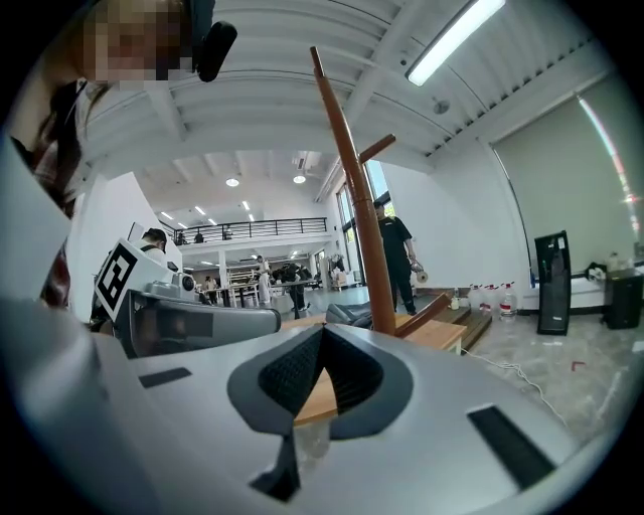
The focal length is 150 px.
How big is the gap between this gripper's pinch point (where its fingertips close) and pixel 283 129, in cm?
216.0

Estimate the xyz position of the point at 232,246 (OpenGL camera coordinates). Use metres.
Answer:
(-4.498, 0.334, -6.841)

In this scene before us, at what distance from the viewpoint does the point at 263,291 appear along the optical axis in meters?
4.828

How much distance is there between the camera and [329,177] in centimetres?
620.0

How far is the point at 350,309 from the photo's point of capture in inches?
43.95

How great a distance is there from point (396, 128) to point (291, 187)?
6.542 metres

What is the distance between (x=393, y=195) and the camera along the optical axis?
349.4 centimetres

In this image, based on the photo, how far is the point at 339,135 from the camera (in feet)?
0.780

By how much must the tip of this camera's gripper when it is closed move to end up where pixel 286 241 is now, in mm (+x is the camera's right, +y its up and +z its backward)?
(-1877, 639, -7288)

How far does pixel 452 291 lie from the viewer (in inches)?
90.10

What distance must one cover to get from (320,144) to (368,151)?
75.33 inches

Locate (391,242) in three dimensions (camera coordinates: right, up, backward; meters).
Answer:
(0.908, 0.145, -1.944)

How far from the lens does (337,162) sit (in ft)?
17.200

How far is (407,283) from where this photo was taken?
1.908m

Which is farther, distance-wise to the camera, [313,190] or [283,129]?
[313,190]

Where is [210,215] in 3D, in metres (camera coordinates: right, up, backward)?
(-5.583, 1.870, -6.370)

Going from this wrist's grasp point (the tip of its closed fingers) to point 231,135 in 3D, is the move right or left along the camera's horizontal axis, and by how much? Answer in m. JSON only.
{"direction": "left", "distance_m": 1.058}

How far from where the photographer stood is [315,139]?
166.3cm

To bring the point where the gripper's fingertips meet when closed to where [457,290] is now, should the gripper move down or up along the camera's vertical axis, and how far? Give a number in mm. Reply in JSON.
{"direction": "down", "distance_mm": 602}

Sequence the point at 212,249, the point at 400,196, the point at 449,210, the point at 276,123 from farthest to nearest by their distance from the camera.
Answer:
1. the point at 212,249
2. the point at 400,196
3. the point at 449,210
4. the point at 276,123

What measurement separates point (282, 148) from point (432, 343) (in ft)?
7.345

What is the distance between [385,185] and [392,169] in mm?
750

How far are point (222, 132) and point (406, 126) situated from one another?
7.842 ft

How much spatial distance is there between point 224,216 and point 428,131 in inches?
321.67

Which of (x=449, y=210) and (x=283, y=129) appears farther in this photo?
(x=449, y=210)

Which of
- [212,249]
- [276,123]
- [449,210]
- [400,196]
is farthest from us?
[212,249]

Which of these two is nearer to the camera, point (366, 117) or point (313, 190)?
point (366, 117)
